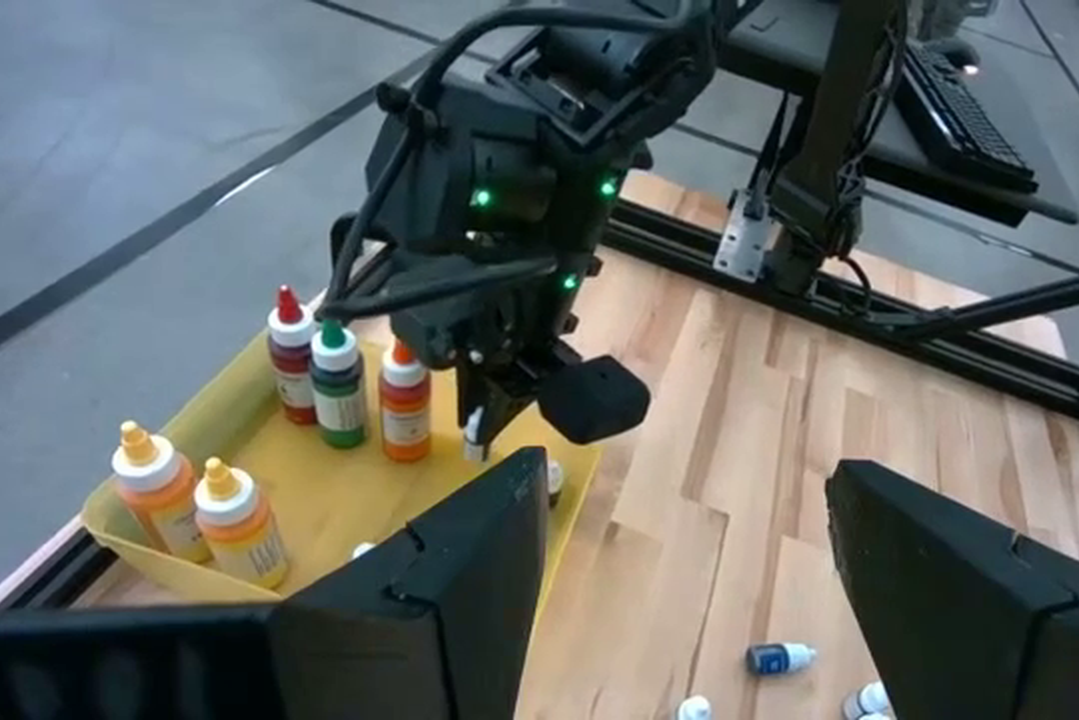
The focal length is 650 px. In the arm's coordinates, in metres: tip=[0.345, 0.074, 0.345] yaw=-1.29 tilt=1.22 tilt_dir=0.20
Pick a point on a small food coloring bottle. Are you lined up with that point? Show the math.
Small food coloring bottle: at (234, 509)
Going straight down, the gripper lands: below the picture
Offset right in the picture: about -0.173 m
Offset up in the picture: about 0.132 m
Picture right, in the arm's axes = (cos(yaw), sin(yaw)) = (cos(-1.29), sin(-1.29)) = (0.277, -0.961)
Picture up, in the arm's axes = (-sin(yaw), cos(yaw)) = (0.961, 0.277)
Move = offset right * picture right + offset up * picture up = -0.173 * (0.277, -0.961) + 0.132 * (0.961, 0.277) = (0.079, 0.203) m
Target = tip + move = (0.345, 0.074) + (0.079, 0.203) = (0.424, 0.277) m
Distance to move = sqrt(0.079^2 + 0.203^2) = 0.218 m
Lined up (within 0.02 m)? 0.218 >= 0.02, so no
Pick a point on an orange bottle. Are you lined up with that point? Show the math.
Orange bottle: at (148, 467)
Going straight down, the gripper lands: below the picture
Offset right in the picture: about -0.220 m
Offset up in the picture: about 0.145 m
Picture right, in the arm's axes = (cos(yaw), sin(yaw)) = (cos(-1.29), sin(-1.29)) = (0.277, -0.961)
Picture up, in the arm's axes = (-sin(yaw), cos(yaw)) = (0.961, 0.277)
Move = offset right * picture right + offset up * picture up = -0.220 * (0.277, -0.961) + 0.145 * (0.961, 0.277) = (0.078, 0.252) m
Target = tip + move = (0.345, 0.074) + (0.078, 0.252) = (0.423, 0.326) m
Distance to move = sqrt(0.078^2 + 0.252^2) = 0.264 m
Lined up (within 0.02 m)? 0.264 >= 0.02, so no
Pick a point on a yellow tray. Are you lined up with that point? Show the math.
Yellow tray: at (344, 493)
Going straight down, the gripper lands: below the picture
Offset right in the picture: about -0.152 m
Offset up in the picture: about 0.216 m
Picture right, in the arm's axes = (cos(yaw), sin(yaw)) = (cos(-1.29), sin(-1.29)) = (0.277, -0.961)
Picture up, in the arm's axes = (-sin(yaw), cos(yaw)) = (0.961, 0.277)
Move = offset right * picture right + offset up * picture up = -0.152 * (0.277, -0.961) + 0.216 * (0.961, 0.277) = (0.165, 0.206) m
Target = tip + move = (0.345, 0.074) + (0.165, 0.206) = (0.510, 0.280) m
Distance to move = sqrt(0.165^2 + 0.206^2) = 0.264 m
Lined up (within 0.02 m)? 0.264 >= 0.02, so no
